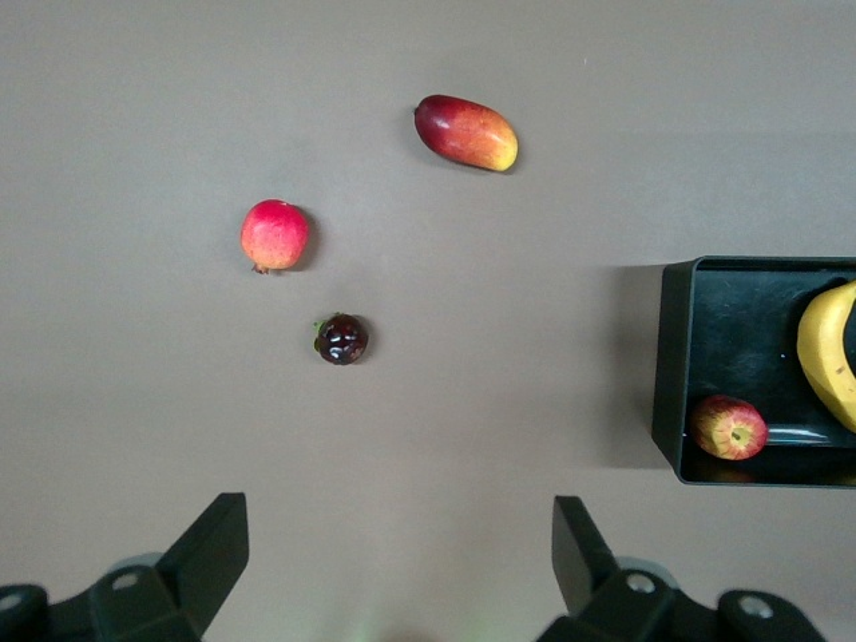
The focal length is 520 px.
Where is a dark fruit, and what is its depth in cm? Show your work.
Location: (343, 337)
Edges: (316, 337), (367, 341)
Apparent size = √((367 − 316)² + (341 − 337)²) = 51 px
True size ≈ 5.9 cm
Distance from the camera = focal length × true size ÷ apparent size = 520 × 5.9 ÷ 51 = 60.2 cm
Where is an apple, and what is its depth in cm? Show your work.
Location: (729, 428)
Edges: (705, 451), (751, 404)
Apparent size = √((751 − 705)² + (451 − 404)²) = 66 px
True size ≈ 7.3 cm
Distance from the camera = focal length × true size ÷ apparent size = 520 × 7.3 ÷ 66 = 57.5 cm
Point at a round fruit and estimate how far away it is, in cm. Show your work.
Location: (274, 230)
Edges: (258, 203), (290, 266)
Apparent size = √((290 − 258)² + (266 − 203)²) = 71 px
True size ≈ 7.8 cm
Distance from the camera = focal length × true size ÷ apparent size = 520 × 7.8 ÷ 71 = 57.1 cm
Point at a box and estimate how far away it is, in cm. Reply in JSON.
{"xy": [732, 310], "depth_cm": 61.8}
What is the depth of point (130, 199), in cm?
64.2
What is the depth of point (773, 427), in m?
0.633
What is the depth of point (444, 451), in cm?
66.3
